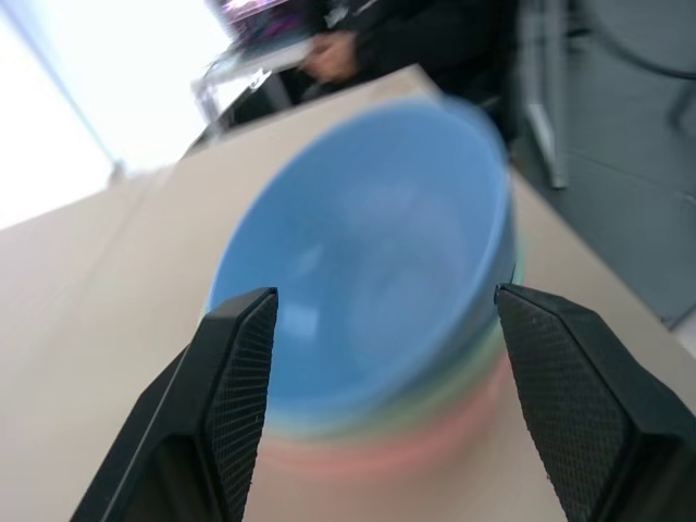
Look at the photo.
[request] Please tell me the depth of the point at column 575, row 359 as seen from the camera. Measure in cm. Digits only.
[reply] 6.8
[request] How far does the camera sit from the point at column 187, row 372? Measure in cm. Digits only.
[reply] 6.6
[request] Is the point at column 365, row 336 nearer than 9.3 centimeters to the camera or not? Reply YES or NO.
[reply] NO
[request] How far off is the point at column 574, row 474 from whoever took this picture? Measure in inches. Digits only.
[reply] 2.7
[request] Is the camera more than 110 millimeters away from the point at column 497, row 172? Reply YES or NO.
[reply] YES
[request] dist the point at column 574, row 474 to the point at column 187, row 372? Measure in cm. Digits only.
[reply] 6.4
